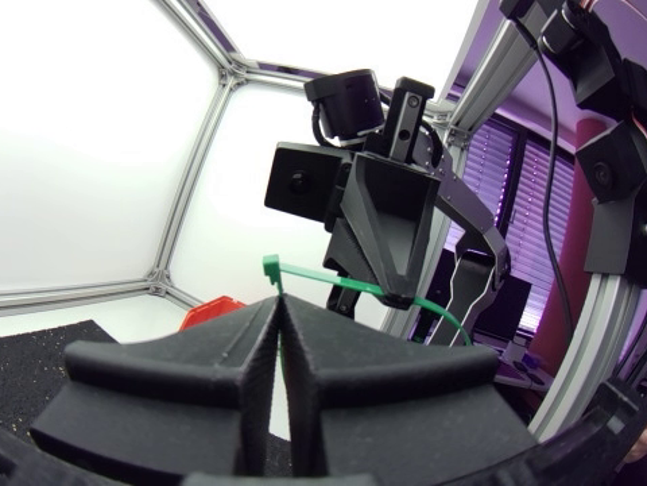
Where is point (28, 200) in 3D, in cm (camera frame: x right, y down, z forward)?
(-56.0, -7.0, 37.9)

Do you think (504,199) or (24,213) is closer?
(24,213)

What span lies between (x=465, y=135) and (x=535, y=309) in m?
2.440

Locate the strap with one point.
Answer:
(429, 304)

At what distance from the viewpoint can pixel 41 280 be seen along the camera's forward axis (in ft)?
1.493

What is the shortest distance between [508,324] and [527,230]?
110.8 centimetres

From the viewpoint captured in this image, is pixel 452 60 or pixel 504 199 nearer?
pixel 452 60

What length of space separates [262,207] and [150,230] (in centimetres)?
35.1

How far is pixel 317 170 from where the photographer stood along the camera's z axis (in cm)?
19.3

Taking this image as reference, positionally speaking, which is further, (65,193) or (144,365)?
(65,193)

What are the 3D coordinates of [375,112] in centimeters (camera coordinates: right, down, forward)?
(4.5, -10.4, 23.0)

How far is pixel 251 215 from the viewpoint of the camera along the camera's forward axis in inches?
34.39

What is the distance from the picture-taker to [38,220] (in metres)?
0.416

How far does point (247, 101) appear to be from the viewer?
2.886 ft

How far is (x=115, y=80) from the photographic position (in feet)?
1.578

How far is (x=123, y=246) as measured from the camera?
71.6cm

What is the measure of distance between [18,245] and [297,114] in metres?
0.818

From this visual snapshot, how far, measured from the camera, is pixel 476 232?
0.412 meters
